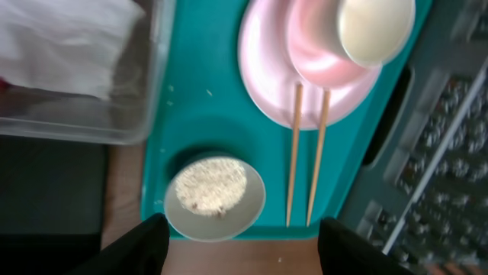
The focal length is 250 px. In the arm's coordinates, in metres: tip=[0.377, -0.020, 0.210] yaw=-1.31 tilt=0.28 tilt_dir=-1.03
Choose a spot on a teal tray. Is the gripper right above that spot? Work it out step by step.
Teal tray: at (210, 118)
Spot straight below the gripper: (195, 100)
Offset right in the picture ≈ 0.018 m
Offset up in the picture ≈ -0.023 m
Picture right, in the arm's axes = (cos(yaw), sin(yaw)) = (cos(-1.31), sin(-1.31)) = (0.258, -0.966)
Picture up, in the arm's axes = (-sin(yaw), cos(yaw)) = (0.966, 0.258)
Move = offset right · picture right + offset up · picture up = 0.018 · (0.258, -0.966) + (-0.023) · (0.966, 0.258) = (-0.018, -0.023) m
Target = tip + move = (0.377, -0.020) + (-0.018, -0.023) = (0.359, -0.043) m
Distance to move = √((-0.018)² + (-0.023)²) = 0.029 m
Lined up (within 0.02 m)? 0.029 ≥ 0.02, so no
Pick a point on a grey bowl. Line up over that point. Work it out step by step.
Grey bowl: at (202, 228)
Spot straight below the gripper: (195, 100)
Offset right in the picture ≈ -0.003 m
Offset up in the picture ≈ -0.162 m
Picture right, in the arm's axes = (cos(yaw), sin(yaw)) = (cos(-1.31), sin(-1.31)) = (0.258, -0.966)
Picture up, in the arm's axes = (-sin(yaw), cos(yaw)) = (0.966, 0.258)
Move = offset right · picture right + offset up · picture up = -0.003 · (0.258, -0.966) + (-0.162) · (0.966, 0.258) = (-0.157, -0.039) m
Target = tip + move = (0.377, -0.020) + (-0.157, -0.039) = (0.220, -0.059) m
Distance to move = √((-0.157)² + (-0.039)²) = 0.162 m
Lined up before moving (within 0.02 m)? 0.162 ≥ 0.02, so no
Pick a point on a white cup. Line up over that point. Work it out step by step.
White cup: at (360, 29)
Spot straight below the gripper: (195, 100)
Offset right in the picture ≈ 0.172 m
Offset up in the picture ≈ 0.078 m
Picture right, in the arm's axes = (cos(yaw), sin(yaw)) = (cos(-1.31), sin(-1.31)) = (0.258, -0.966)
Picture up, in the arm's axes = (-sin(yaw), cos(yaw)) = (0.966, 0.258)
Move = offset right · picture right + offset up · picture up = 0.172 · (0.258, -0.966) + 0.078 · (0.966, 0.258) = (0.120, -0.146) m
Target = tip + move = (0.377, -0.020) + (0.120, -0.146) = (0.497, -0.166) m
Distance to move = √(0.120² + (-0.146)²) = 0.189 m
Lined up before moving (within 0.02 m)? 0.189 ≥ 0.02, so no
